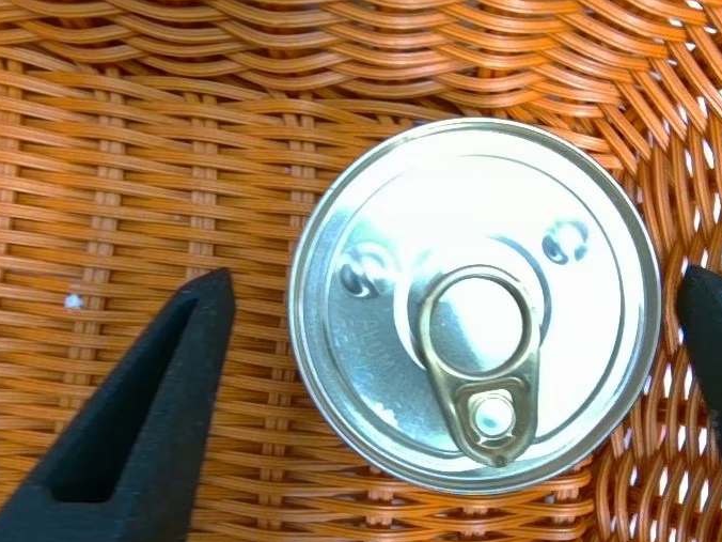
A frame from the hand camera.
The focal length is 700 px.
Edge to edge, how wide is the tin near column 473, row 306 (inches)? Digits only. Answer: 2.6
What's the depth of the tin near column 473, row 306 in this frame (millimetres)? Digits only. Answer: 122
